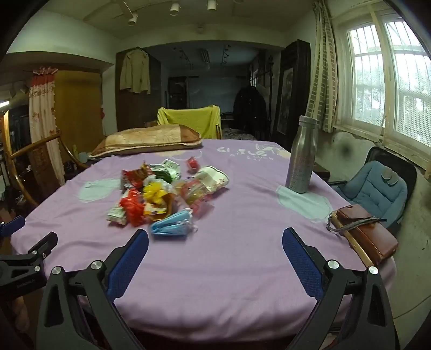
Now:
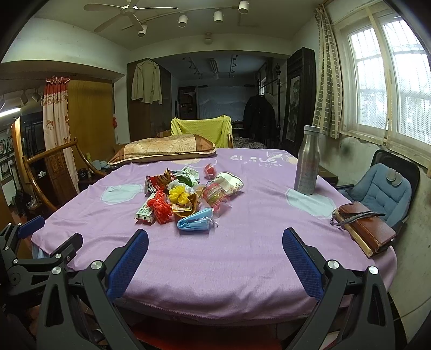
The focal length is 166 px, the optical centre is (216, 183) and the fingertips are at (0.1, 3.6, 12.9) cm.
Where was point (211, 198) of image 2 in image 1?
[190, 197]
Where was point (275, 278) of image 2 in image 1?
[261, 300]
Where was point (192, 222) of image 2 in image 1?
[166, 227]
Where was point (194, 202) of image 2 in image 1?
[169, 203]
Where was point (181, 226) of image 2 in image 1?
[154, 231]
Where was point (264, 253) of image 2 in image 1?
[249, 267]
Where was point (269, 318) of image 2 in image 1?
[256, 340]
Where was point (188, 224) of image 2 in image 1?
[161, 229]
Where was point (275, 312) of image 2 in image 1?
[262, 334]
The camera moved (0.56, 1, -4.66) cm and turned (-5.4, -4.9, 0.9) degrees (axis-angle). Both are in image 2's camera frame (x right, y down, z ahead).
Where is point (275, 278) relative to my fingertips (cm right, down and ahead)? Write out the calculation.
Match in image 1: (261, 300)
Lens distortion: too large to triangulate
Depth ≈ 21.1 cm
Right of the camera ≈ 9.0 cm
Down from the camera ≈ 14.5 cm
Offset = (right, down, depth) - fingertips = (9.0, 14.5, 21.1) - (0.1, 3.6, 12.9) = (8.9, 10.9, 8.2) cm
Between the fingers? no
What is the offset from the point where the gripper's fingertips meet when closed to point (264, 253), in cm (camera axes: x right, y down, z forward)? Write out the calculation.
Match in image 1: (249, 267)
Lens distortion: too large to triangulate
Depth ≈ 26.6 cm
Right of the camera ≈ 8.5 cm
Down from the camera ≈ 12.4 cm
Offset = (right, down, depth) - fingertips = (8.5, 12.4, 26.6) - (0.1, 3.6, 12.9) = (8.4, 8.8, 13.7) cm
Between the fingers? no
